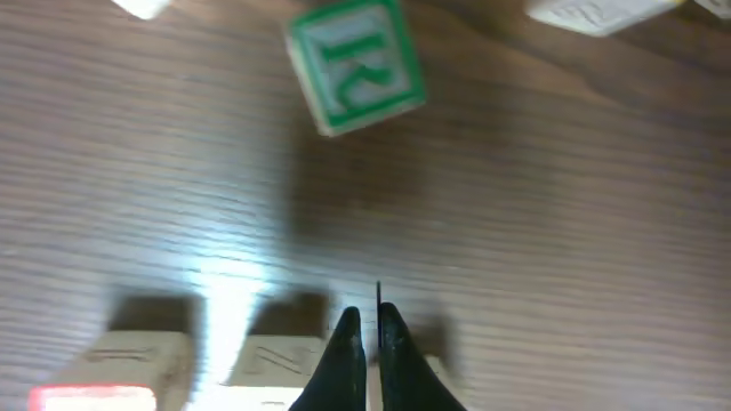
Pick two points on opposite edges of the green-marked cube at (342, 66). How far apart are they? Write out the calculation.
True size ≈ 3.0 cm
Edges: (300, 81), (411, 44)
Size in the image = sqrt((411 - 300)^2 + (81 - 44)^2) = 117 px
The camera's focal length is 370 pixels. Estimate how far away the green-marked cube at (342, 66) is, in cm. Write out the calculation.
Depth = focal length * true size / size in the image = 370 * 3.0 / 117 = 9.5 cm
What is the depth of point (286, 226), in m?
0.129
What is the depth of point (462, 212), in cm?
13.4
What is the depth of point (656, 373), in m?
0.152
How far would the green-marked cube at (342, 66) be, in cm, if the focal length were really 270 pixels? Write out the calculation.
Depth = focal length * true size / size in the image = 270 * 3.0 / 117 = 6.9 cm
